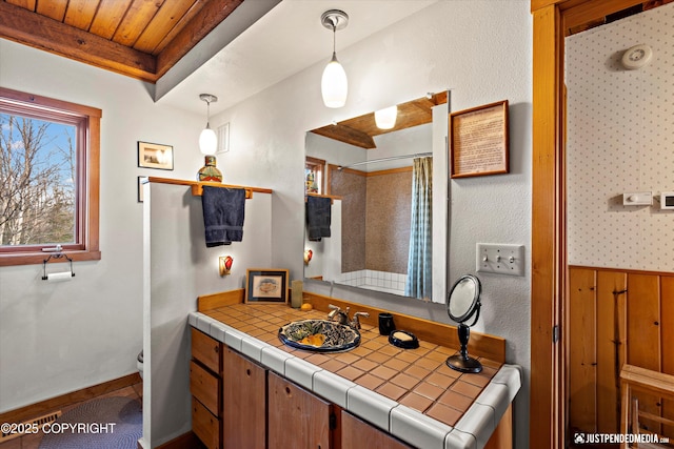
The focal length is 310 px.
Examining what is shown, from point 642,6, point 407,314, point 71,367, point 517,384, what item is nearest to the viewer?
point 517,384

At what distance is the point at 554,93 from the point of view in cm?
110

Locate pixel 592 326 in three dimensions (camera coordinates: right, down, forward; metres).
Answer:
(1.67, 0.67, 2.04)

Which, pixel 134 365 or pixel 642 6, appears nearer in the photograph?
pixel 642 6

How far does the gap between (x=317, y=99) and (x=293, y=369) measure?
1.53m

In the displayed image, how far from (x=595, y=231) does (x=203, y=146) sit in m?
2.84

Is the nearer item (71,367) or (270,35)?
(270,35)

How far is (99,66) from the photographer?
2.35 metres

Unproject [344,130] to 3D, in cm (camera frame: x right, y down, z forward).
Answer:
(4, -53, 177)

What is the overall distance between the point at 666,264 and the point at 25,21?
4.18 metres

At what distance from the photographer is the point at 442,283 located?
1371 millimetres

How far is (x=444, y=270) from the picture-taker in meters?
1.37

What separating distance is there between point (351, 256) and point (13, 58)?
2.54m

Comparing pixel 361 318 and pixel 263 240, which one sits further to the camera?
pixel 263 240

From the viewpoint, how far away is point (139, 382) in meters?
2.52

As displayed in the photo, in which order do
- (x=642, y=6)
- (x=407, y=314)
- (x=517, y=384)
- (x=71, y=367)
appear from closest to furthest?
(x=517, y=384) < (x=407, y=314) < (x=642, y=6) < (x=71, y=367)

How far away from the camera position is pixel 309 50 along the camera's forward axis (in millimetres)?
1801

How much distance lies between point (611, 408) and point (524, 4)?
93.1 inches

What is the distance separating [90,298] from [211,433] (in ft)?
4.78

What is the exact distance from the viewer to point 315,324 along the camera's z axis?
155 cm

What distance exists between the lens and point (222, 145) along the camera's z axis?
108 inches

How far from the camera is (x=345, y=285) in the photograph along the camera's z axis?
1753mm

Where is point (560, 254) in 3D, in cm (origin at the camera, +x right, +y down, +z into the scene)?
(84, 11, 117)
